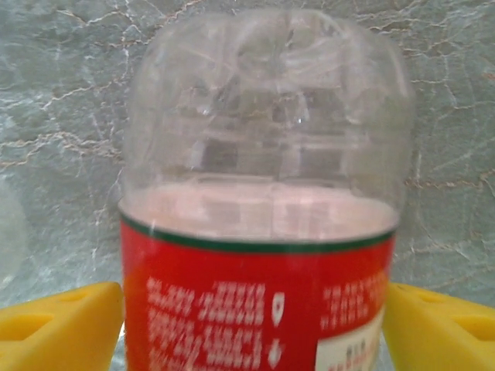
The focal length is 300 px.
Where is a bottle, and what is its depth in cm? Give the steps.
Location: (267, 144)
Edges: (124, 190), (404, 190)
Span in pixels = 404 - 124 = 280 px
True span ≈ 10.1 cm
Distance from the camera = focal length · true span / span in pixels = 300 · 10.1 / 280 = 10.8 cm
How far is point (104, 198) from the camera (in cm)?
10.7
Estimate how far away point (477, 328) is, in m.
0.071
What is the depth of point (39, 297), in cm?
11.2
